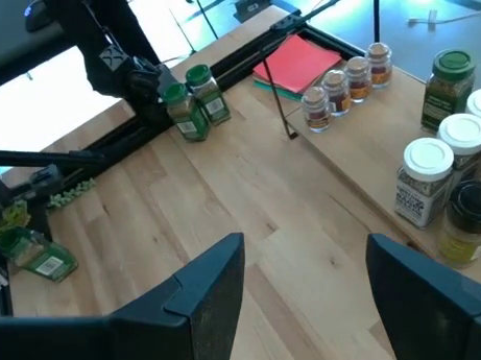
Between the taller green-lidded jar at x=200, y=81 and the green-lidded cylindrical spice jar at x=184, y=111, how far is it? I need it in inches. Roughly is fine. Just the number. 2
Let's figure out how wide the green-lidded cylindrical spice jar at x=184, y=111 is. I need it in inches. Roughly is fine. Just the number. 2
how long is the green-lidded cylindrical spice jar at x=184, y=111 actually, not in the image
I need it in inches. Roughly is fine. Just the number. 4
